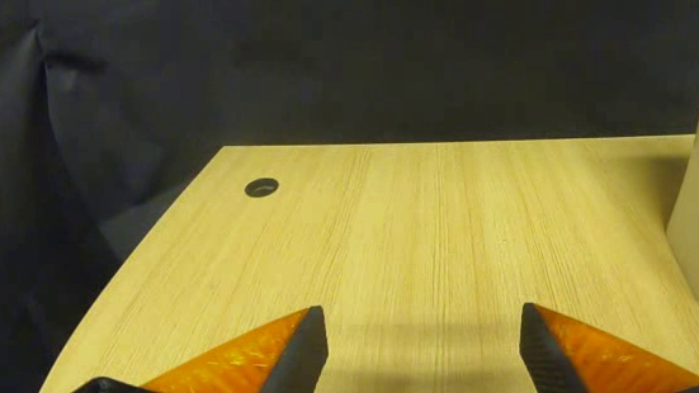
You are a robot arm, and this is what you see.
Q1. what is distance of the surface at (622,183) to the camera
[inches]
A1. The surface at (622,183) sits about 18.7 inches away.

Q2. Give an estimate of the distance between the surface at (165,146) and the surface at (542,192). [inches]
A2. Looks like 23.5 inches.

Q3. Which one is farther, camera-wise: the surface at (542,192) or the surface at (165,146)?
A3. I think the surface at (165,146).

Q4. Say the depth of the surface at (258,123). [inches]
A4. Approximately 25.0 inches.

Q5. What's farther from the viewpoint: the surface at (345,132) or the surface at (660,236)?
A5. That's the surface at (345,132).

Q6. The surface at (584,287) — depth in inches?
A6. 13.5 inches from the camera.

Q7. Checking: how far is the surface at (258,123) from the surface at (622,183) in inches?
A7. Best guess: 22.2 inches.

